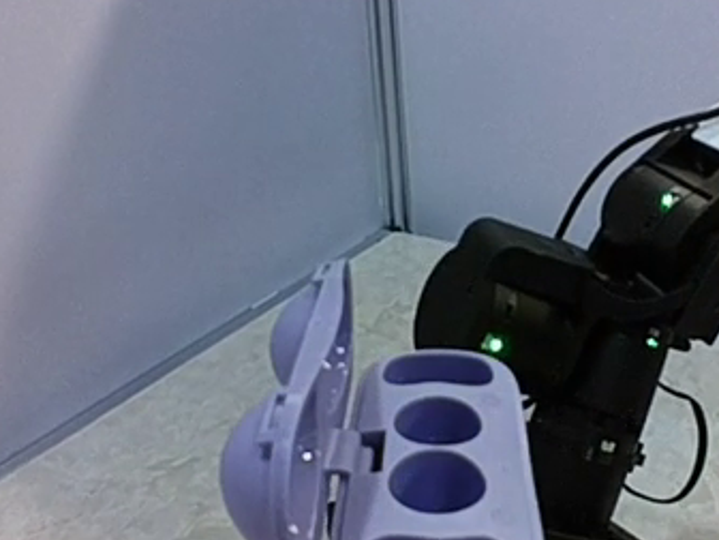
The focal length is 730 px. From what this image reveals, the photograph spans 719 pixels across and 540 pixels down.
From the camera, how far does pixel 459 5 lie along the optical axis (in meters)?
0.900

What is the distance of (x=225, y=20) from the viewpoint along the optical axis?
75.9 cm

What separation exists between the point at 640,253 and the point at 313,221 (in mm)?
661

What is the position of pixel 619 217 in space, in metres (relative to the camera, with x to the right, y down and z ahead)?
(0.124, -0.025, 0.332)

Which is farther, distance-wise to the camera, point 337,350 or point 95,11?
point 95,11

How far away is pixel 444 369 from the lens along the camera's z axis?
0.122 m

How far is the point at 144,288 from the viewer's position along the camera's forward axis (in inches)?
29.36

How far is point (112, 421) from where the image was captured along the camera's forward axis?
2.202 feet

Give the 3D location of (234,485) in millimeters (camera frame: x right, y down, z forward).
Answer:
(-15, 25, 81)

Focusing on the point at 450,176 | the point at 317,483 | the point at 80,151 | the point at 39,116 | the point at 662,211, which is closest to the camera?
the point at 317,483

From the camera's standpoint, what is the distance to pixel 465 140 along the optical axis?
0.978 m

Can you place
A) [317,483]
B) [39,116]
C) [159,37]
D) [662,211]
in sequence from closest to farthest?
[317,483] < [662,211] < [39,116] < [159,37]

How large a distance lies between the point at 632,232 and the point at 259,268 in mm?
614

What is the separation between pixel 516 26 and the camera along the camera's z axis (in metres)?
0.864

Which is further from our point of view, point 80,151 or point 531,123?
point 531,123

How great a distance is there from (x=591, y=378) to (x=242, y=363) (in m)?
0.488

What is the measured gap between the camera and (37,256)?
0.636 meters

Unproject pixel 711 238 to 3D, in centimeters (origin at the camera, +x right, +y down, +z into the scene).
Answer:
(15.3, -1.3, 29.3)

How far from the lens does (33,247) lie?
2.067 feet

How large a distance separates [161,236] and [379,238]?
0.375 m

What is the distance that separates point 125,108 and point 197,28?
0.401 feet

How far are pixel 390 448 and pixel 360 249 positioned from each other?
3.008ft
